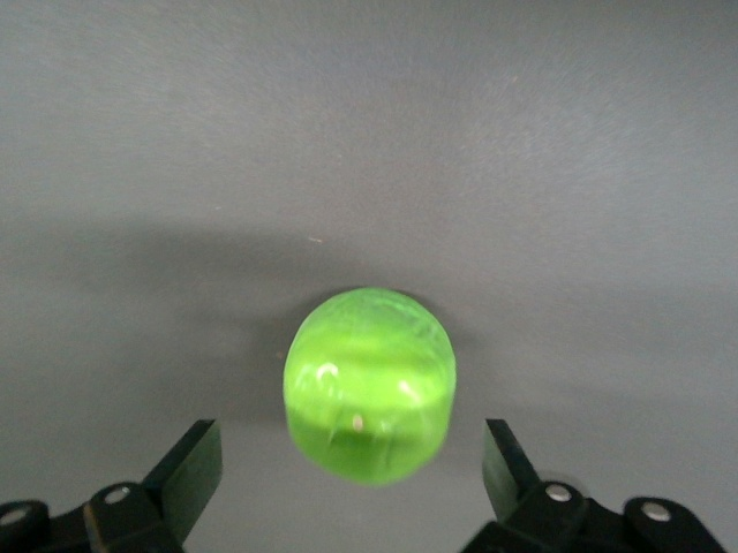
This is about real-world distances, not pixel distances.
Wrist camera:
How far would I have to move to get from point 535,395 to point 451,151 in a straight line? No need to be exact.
0.13 m
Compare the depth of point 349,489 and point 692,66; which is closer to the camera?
point 692,66
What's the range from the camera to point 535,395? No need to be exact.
0.23 m
